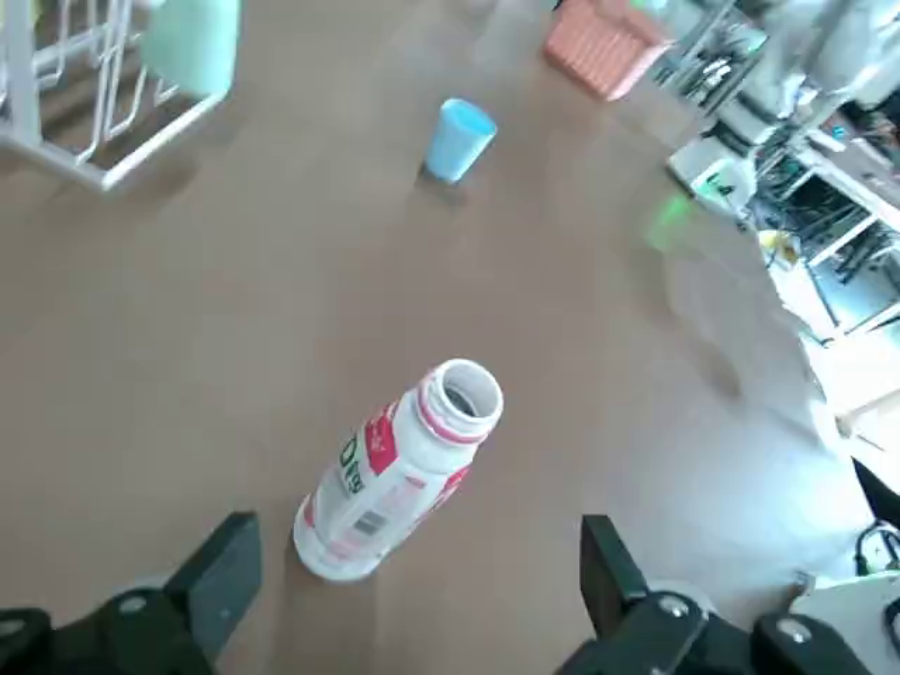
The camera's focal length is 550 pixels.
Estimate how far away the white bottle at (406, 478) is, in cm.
29.2
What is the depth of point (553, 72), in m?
1.289
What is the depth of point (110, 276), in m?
0.424
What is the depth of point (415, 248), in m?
0.630
